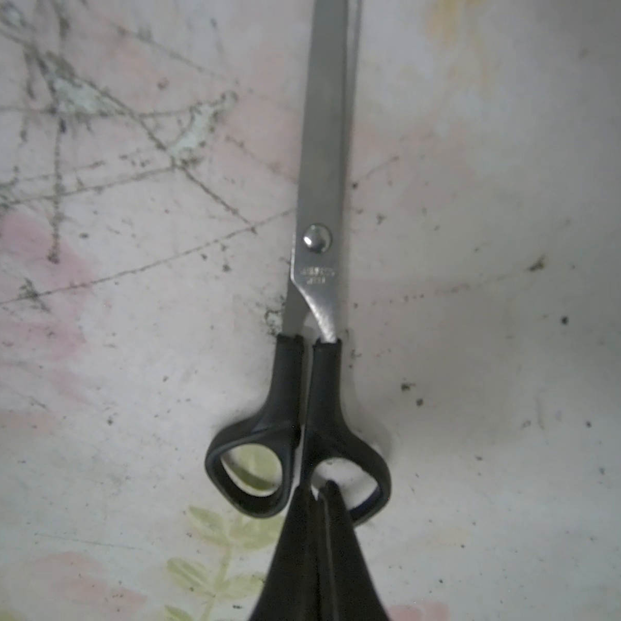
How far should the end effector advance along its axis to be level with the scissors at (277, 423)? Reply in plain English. For the fingertips to be even with the scissors at (277, 423), the arm must advance 1.0 centimetres.
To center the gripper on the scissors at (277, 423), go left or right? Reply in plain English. Relative to my fingers, the scissors at (277, 423) is on my left.
